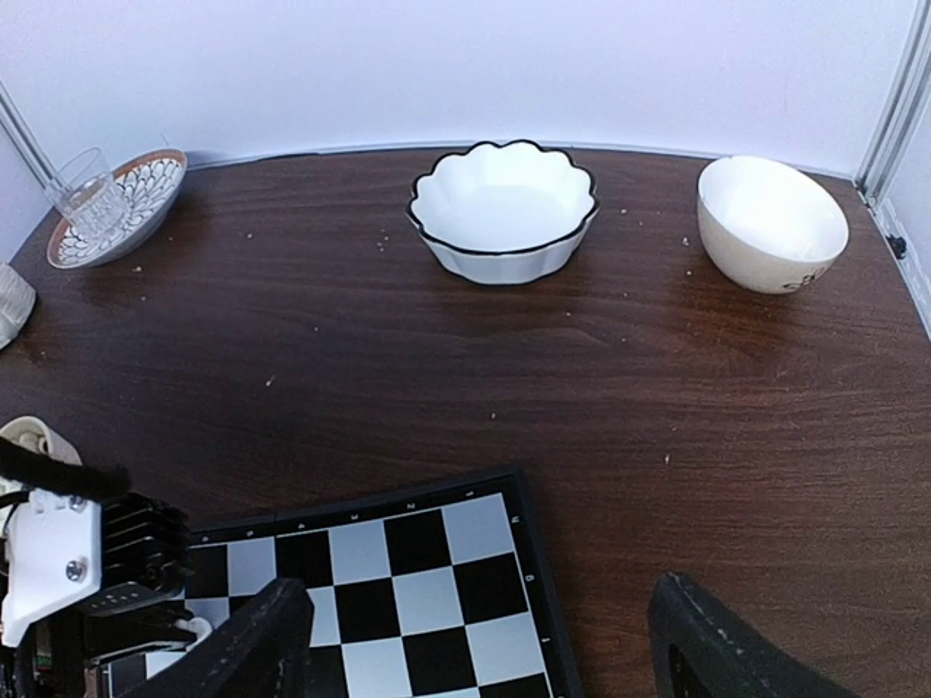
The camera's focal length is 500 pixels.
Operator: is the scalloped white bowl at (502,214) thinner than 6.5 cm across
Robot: no
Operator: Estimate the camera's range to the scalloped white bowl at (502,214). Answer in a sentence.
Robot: That's 38.9 cm.
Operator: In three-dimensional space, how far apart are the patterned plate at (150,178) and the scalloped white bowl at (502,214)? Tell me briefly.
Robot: approx 46.5 cm
